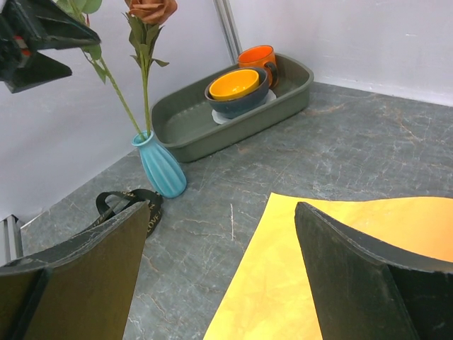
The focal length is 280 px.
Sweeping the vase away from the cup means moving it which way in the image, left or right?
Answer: left
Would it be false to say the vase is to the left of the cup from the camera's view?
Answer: no
